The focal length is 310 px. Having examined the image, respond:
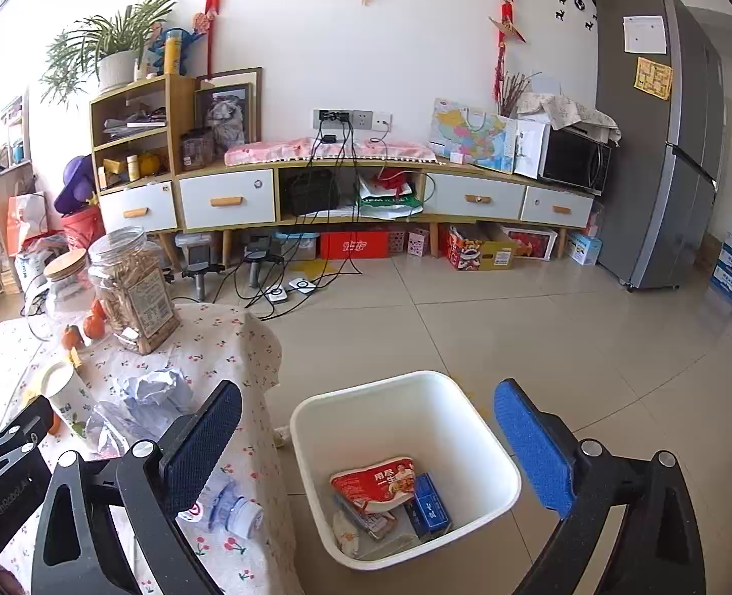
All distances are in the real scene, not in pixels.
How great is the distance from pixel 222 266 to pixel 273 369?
699 millimetres

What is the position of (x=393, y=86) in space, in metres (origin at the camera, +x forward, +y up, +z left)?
(1.129, 0.914, -0.116)

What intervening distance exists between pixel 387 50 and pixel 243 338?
1.31 metres

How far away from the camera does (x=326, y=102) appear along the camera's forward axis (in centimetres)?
113.1

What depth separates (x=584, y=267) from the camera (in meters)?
1.37

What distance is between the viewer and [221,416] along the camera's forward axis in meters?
0.09

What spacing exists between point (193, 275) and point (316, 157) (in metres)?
0.61

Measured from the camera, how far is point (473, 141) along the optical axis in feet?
4.04

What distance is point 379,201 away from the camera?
1.13 m

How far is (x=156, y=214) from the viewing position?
96.4 cm

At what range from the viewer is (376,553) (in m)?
0.37

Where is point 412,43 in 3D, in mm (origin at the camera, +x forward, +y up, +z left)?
(1019, 1113, -200)

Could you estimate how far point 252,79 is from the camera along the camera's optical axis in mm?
1007

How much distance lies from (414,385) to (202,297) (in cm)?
86.4

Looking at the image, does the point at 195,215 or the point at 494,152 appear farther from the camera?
the point at 494,152

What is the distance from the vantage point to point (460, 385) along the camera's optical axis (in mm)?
737

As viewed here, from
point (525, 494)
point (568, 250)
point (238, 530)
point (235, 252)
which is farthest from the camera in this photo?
point (568, 250)

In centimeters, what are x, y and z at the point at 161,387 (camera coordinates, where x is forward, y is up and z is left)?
(22.1, -7.8, 17.8)

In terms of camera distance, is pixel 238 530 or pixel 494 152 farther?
pixel 494 152

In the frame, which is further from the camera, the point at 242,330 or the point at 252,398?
the point at 242,330

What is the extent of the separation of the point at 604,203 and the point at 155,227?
2158 millimetres

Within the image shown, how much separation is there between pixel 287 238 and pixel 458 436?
3.244 ft

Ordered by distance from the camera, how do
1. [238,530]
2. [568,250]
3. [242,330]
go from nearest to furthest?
1. [238,530]
2. [242,330]
3. [568,250]
